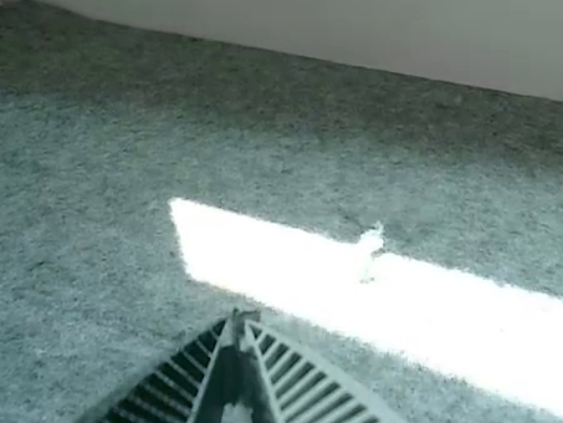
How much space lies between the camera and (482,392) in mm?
227

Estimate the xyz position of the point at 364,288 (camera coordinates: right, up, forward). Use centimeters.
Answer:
(4.0, -3.7, 27.0)

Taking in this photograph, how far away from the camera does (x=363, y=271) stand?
0.279 m

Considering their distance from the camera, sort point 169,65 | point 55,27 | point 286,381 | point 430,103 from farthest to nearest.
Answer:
point 55,27
point 169,65
point 430,103
point 286,381

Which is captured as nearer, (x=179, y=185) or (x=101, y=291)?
(x=101, y=291)

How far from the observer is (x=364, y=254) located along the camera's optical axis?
28.8 cm

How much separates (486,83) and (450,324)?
24.0 cm

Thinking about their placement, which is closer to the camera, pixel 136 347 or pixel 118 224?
pixel 136 347

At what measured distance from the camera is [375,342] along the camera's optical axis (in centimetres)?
24.6

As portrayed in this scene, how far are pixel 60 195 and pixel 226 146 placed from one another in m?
0.106

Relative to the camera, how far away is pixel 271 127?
0.383 m

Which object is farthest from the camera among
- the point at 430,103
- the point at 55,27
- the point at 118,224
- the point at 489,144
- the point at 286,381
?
the point at 55,27

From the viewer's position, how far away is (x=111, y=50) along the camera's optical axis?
472mm

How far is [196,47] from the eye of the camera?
47.9cm

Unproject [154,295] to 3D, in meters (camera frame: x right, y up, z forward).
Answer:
(-0.060, -0.040, 0.264)

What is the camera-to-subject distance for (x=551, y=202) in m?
0.326

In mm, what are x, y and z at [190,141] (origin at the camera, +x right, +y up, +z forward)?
(-59, 46, 369)

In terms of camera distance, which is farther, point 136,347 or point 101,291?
point 101,291

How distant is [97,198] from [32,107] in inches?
4.87

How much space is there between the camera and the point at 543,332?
252mm

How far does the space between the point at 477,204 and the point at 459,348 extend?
0.106 m

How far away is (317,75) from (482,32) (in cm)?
12.2

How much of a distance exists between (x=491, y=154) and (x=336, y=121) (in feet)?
0.339
